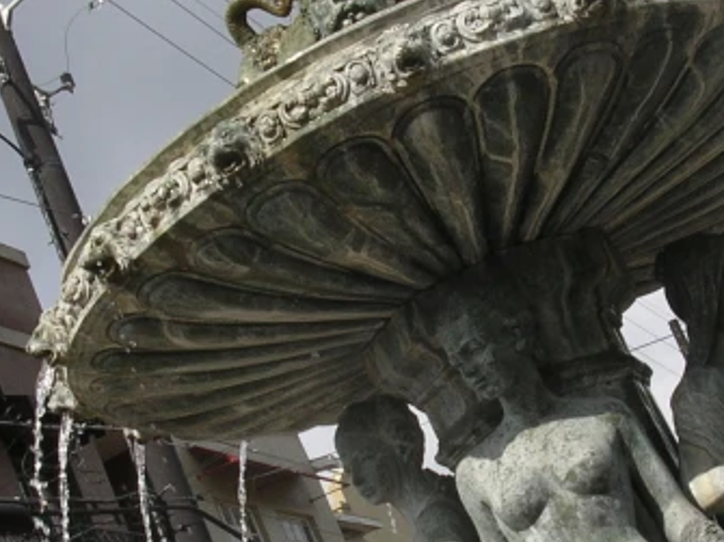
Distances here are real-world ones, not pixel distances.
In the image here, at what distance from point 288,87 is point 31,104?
28.7 ft

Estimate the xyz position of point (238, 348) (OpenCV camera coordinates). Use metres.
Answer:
(-0.45, 0.29, 6.59)

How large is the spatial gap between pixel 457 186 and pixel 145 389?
1.68m

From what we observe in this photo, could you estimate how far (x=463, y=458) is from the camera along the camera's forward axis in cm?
622

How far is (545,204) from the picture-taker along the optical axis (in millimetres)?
6079

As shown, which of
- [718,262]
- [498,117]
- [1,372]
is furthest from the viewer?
[1,372]

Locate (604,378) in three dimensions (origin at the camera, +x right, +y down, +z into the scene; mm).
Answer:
(887, 395, 6478)

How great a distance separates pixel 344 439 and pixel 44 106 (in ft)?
27.5

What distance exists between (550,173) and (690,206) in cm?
123

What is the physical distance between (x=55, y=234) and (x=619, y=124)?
8042 mm

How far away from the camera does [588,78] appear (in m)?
5.46

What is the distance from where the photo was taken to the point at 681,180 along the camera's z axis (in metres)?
6.55

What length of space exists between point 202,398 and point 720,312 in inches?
80.3

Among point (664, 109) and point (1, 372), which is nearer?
point (664, 109)

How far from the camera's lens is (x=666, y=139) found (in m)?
6.05

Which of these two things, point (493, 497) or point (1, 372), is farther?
point (1, 372)

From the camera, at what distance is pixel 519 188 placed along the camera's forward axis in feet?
19.4

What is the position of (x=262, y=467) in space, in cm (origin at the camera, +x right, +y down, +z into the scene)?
(-157, 311, 2821)

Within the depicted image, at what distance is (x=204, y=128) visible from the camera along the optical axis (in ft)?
17.9

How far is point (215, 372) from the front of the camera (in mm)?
6794

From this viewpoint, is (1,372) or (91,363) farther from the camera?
(1,372)

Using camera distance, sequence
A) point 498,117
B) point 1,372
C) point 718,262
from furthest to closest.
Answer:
1. point 1,372
2. point 718,262
3. point 498,117

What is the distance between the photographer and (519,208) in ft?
19.9
